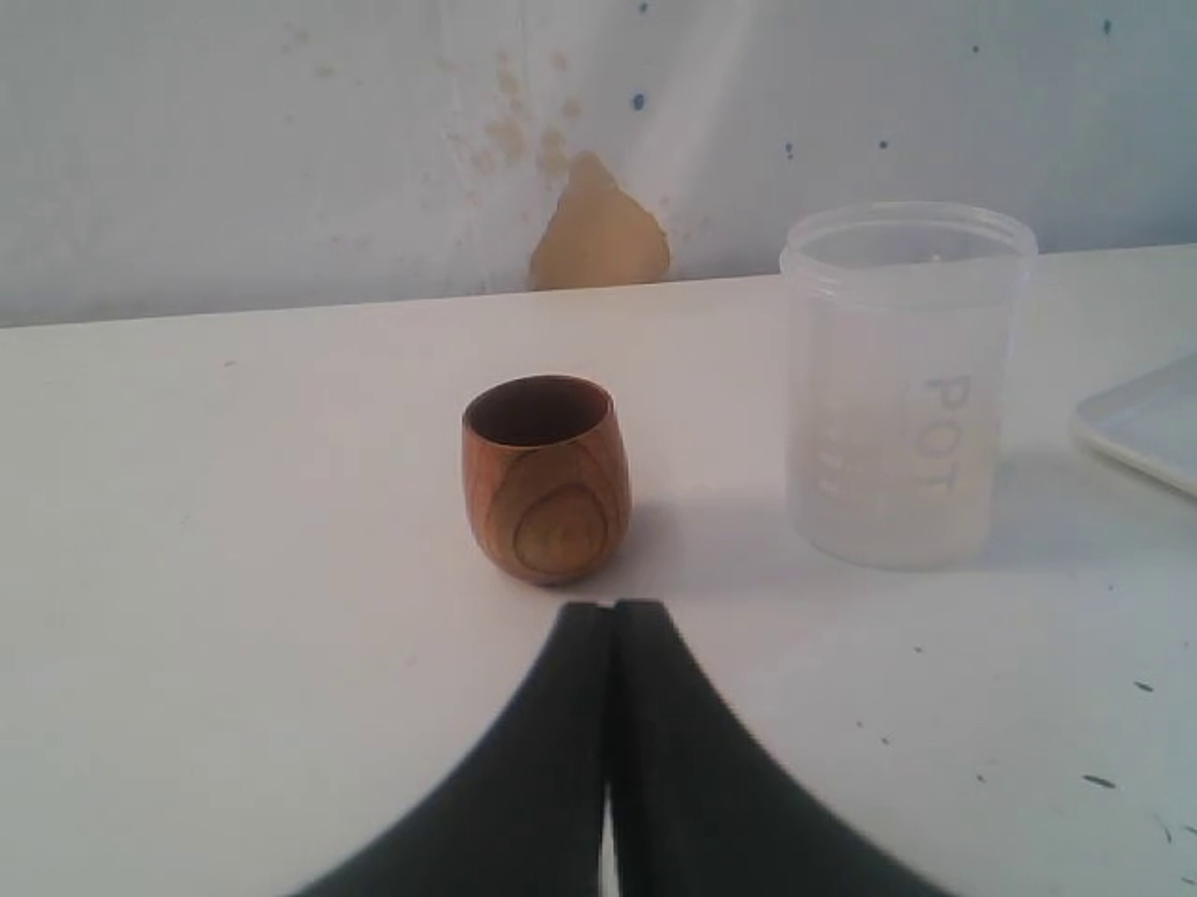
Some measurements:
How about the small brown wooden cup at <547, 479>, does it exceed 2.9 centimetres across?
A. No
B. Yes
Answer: B
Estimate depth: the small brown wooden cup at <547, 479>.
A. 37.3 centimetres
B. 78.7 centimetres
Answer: A
